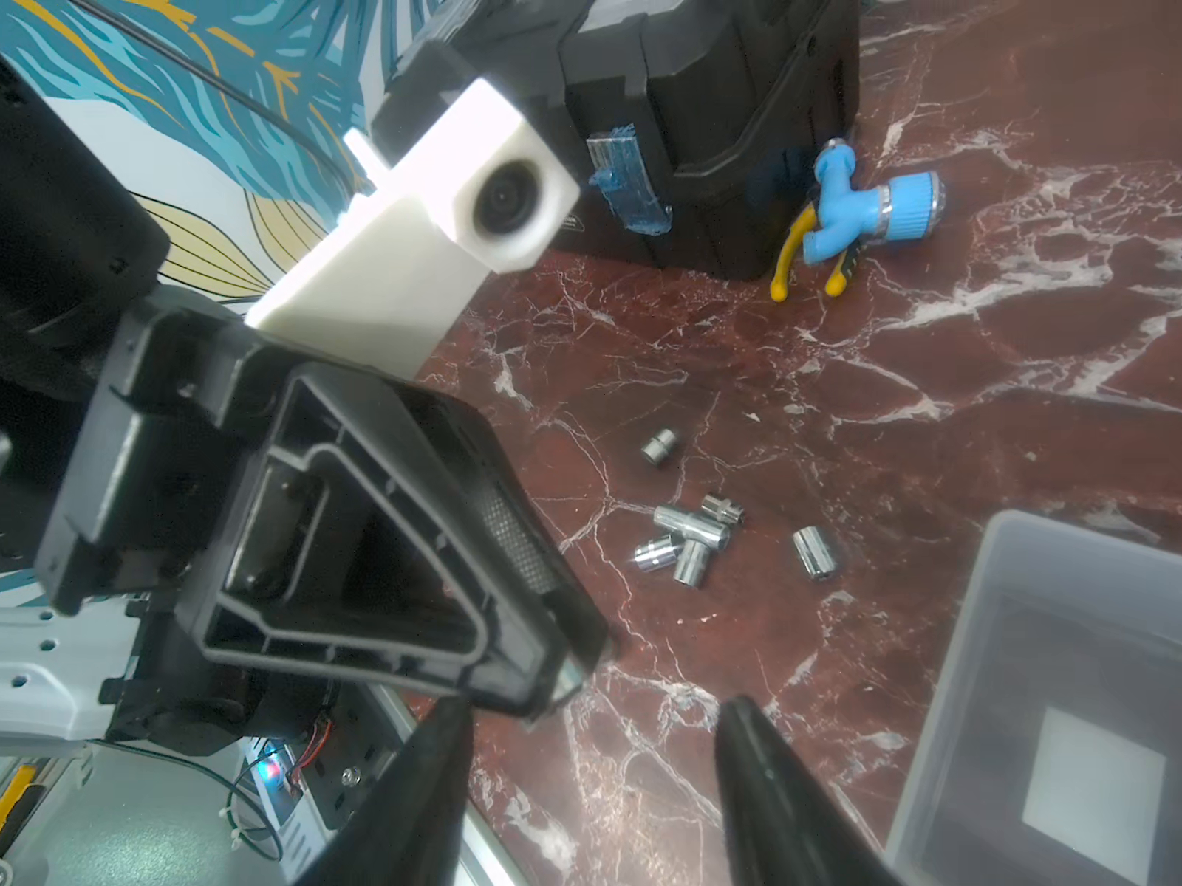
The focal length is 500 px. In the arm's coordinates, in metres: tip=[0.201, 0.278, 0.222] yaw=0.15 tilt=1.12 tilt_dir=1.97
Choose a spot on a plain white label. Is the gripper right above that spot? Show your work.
Plain white label: at (1097, 777)
Where the gripper would land: (787, 770)
Offset right in the image ~ 0.119 m
Offset up in the image ~ -0.003 m
Image right, in the arm's axes = (cos(yaw), sin(yaw)) = (cos(0.15), sin(0.15)) = (0.989, 0.149)
Image up, in the arm's axes = (-sin(yaw), cos(yaw)) = (-0.149, 0.989)
Move = offset right * image right + offset up * image up = 0.119 * (0.989, 0.149) + (-0.003) * (-0.149, 0.989) = (0.118, 0.015) m
Goal = tip + move = (0.201, 0.278) + (0.118, 0.015) = (0.319, 0.293) m
Length of the move = sqrt(0.118**2 + 0.015**2) = 0.119 m
Lined up (within 0.02 m)? 0.119 >= 0.02, so no
